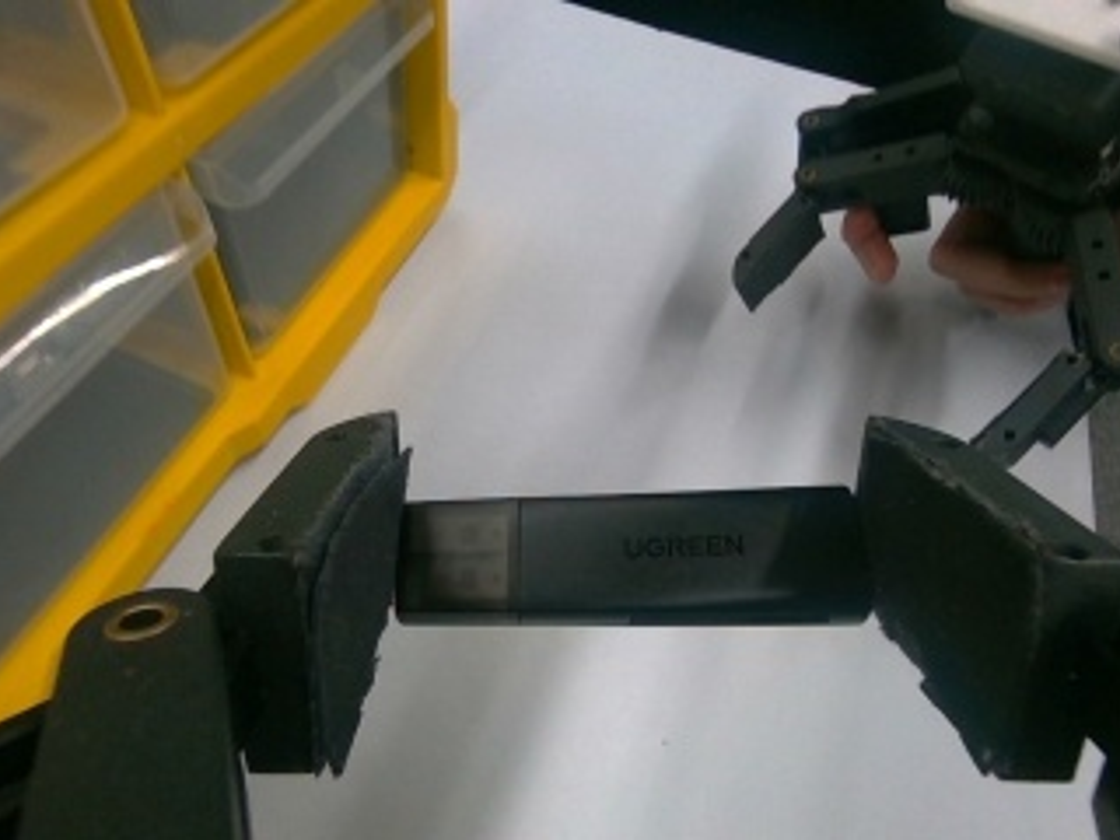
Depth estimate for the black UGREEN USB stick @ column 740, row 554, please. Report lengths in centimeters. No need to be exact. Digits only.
9
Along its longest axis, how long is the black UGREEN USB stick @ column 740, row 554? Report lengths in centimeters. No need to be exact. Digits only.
5
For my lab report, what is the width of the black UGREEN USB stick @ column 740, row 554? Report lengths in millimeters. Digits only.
14
